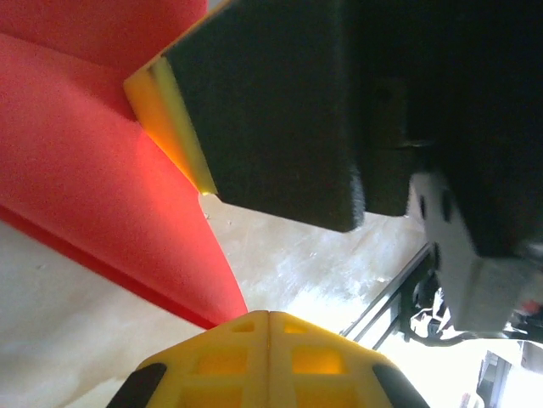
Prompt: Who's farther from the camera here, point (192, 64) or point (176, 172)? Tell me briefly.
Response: The more distant is point (176, 172).

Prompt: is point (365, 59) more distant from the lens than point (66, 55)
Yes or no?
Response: no

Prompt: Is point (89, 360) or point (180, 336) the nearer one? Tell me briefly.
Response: Should be point (89, 360).

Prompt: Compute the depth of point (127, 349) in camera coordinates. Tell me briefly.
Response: I'd say 0.112 m.

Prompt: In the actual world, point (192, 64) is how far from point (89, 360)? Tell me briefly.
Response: Approximately 0.095 m.

